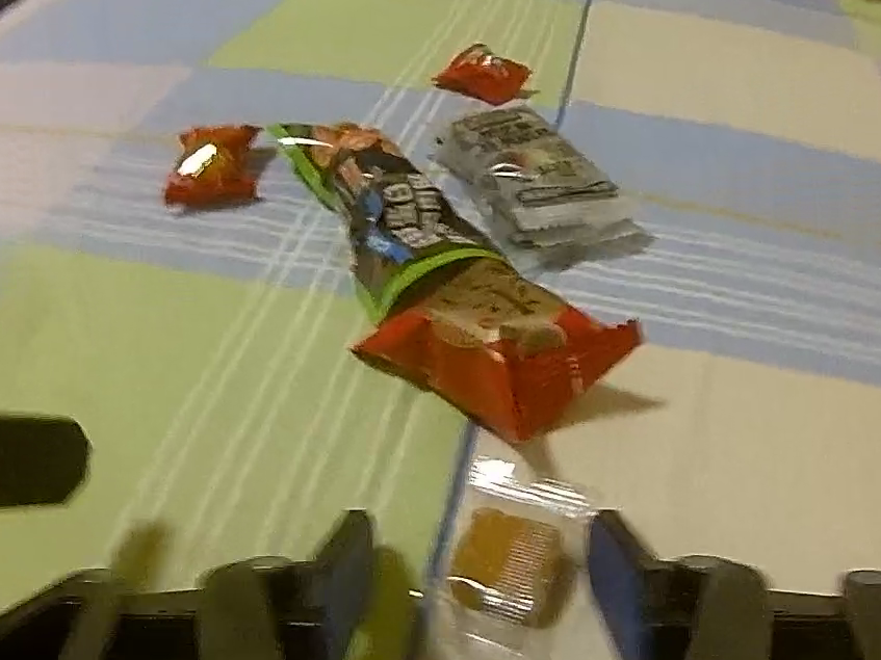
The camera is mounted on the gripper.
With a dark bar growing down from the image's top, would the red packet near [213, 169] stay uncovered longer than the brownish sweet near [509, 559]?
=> no
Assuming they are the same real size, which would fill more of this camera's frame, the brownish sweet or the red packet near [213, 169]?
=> the brownish sweet
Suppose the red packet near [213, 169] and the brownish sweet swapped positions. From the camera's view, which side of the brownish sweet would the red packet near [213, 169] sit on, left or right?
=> right
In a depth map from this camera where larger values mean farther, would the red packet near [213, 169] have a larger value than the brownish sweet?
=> yes
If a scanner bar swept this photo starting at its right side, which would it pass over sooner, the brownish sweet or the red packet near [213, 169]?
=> the brownish sweet
